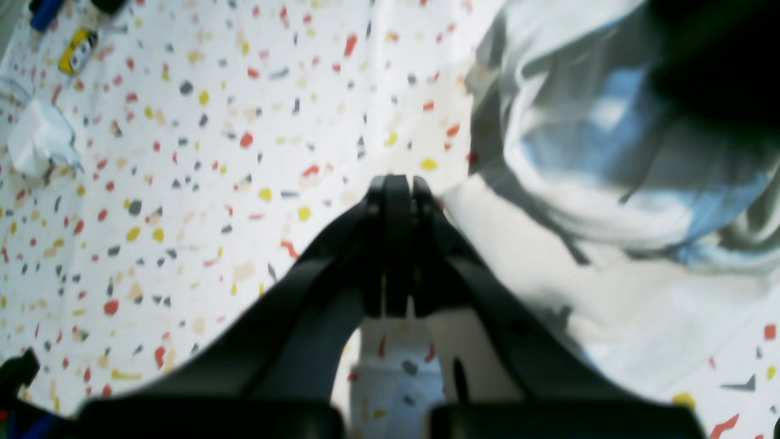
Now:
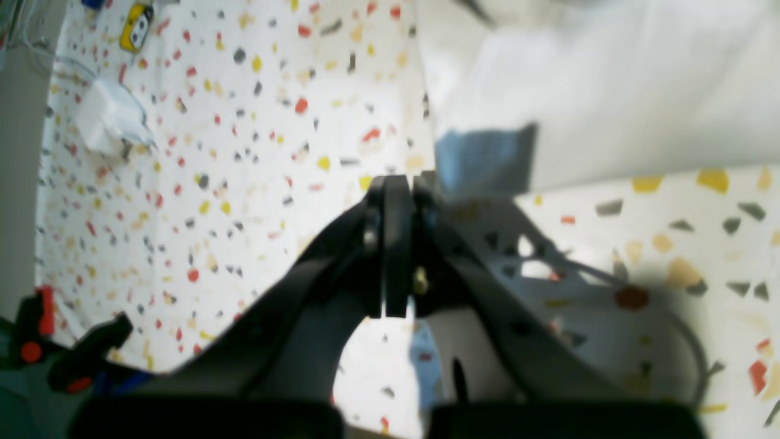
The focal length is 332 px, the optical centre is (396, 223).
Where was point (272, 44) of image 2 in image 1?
[220, 82]
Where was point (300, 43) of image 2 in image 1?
[248, 84]
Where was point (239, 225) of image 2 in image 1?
[171, 253]
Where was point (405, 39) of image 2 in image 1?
[344, 91]
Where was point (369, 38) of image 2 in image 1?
[313, 87]
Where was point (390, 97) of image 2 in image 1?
[331, 138]
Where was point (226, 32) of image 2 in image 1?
[173, 64]
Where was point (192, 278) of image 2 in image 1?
[110, 310]
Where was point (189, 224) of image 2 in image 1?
[112, 252]
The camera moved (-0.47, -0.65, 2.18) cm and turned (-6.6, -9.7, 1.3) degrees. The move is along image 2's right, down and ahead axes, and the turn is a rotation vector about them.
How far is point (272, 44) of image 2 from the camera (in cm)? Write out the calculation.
In image 1: (220, 82)
Lens distortion: small
Without the rotation = (220, 82) rotated by (6.6, 9.7, -1.3) degrees = (276, 50)
Parallax in y = 50 - 44 = 6 px, too small to triangulate
Depth ≈ 26.6 cm
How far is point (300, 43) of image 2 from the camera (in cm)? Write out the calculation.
In image 1: (248, 84)
Lens distortion: small
Without the rotation = (248, 84) rotated by (6.6, 9.7, -1.3) degrees = (302, 50)
Parallax in y = 50 - 43 = 7 px, too small to triangulate
Depth ≈ 25.5 cm
